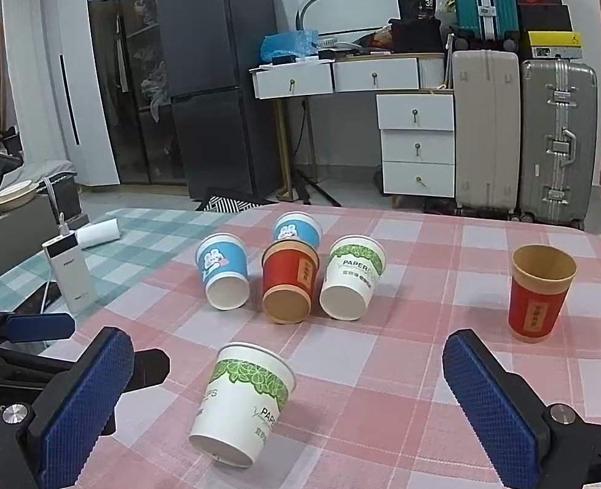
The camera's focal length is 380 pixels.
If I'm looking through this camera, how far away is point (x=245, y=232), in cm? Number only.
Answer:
69
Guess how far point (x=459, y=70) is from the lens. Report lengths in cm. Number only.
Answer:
139
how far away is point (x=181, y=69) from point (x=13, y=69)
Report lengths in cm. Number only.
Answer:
175
